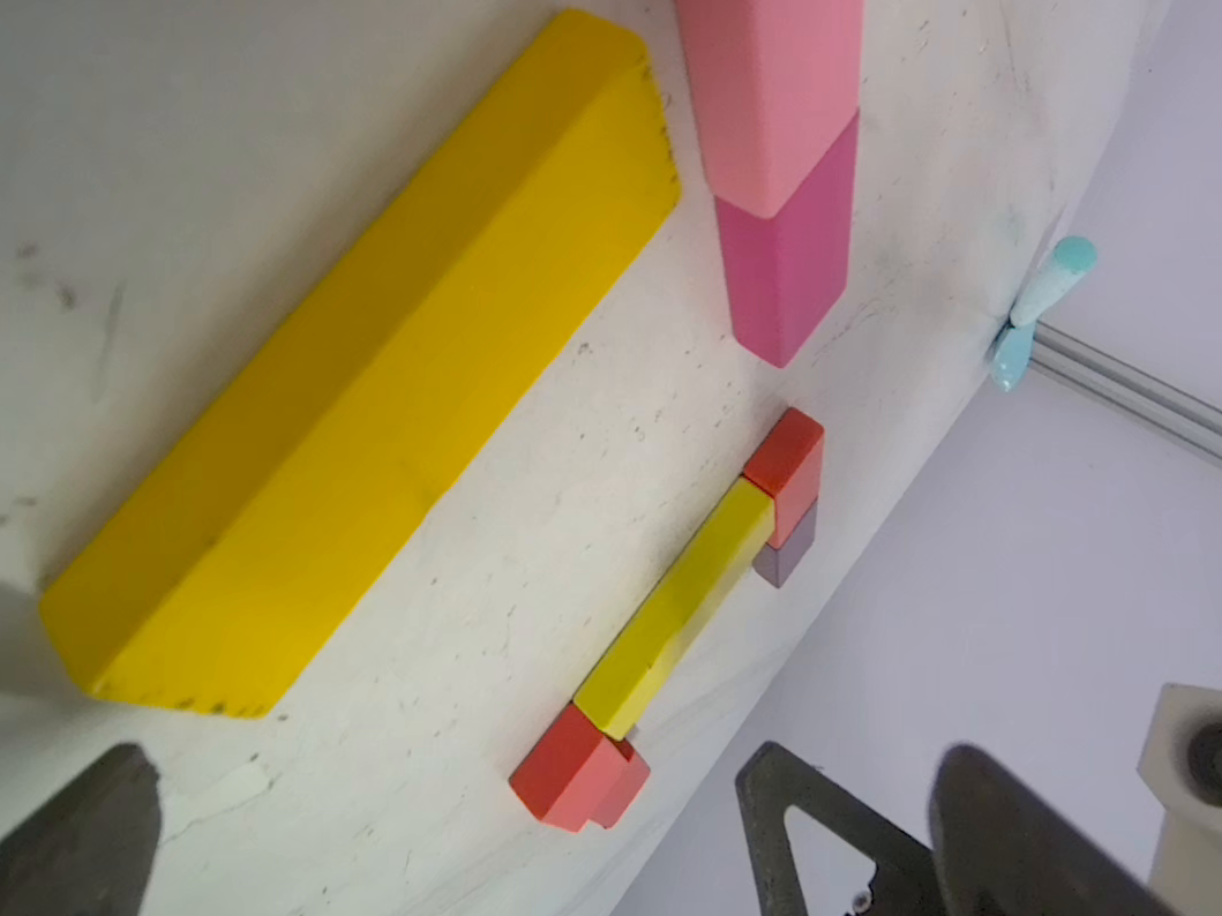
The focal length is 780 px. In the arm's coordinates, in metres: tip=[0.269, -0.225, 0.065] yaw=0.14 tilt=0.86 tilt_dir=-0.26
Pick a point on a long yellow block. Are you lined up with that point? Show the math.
Long yellow block: at (373, 375)
Spot straight below the gripper: (326, 547)
Gap right in the image ≈ 0.006 m
Gap up in the image ≈ 0.042 m
Image right, in the arm's axes = (cos(yaw), sin(yaw)) = (cos(0.14), sin(0.14)) = (0.990, 0.140)
Image up, in the arm's axes = (-sin(yaw), cos(yaw)) = (-0.140, 0.990)
Move = gap right * image right + gap up * image up = 0.006 * (0.990, 0.140) + 0.042 * (-0.140, 0.990) = (0.000, 0.042) m
Target = tip + move = (0.269, -0.225) + (0.000, 0.042) = (0.269, -0.183) m
Length of the move = sqrt(0.000^2 + 0.042^2) = 0.042 m
Lined up (within 0.02 m)? 0.042 >= 0.02, so no
